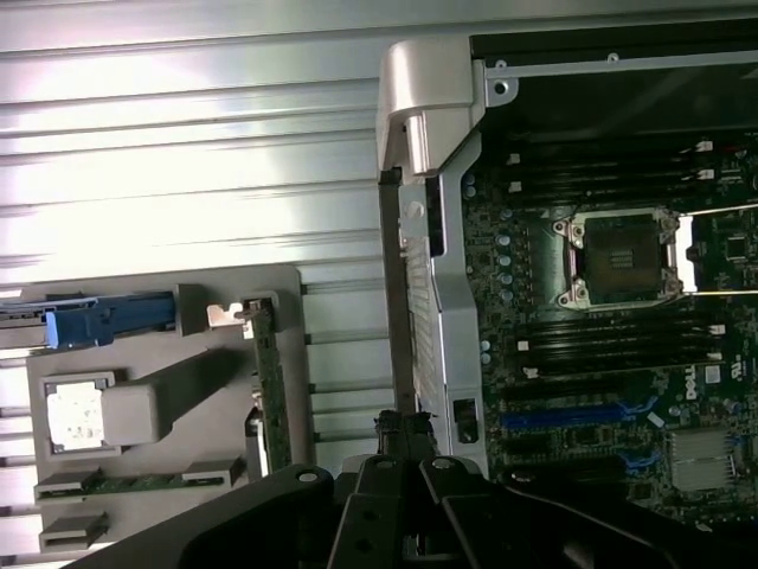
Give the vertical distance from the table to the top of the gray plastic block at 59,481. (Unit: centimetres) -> 3.6 centimeters
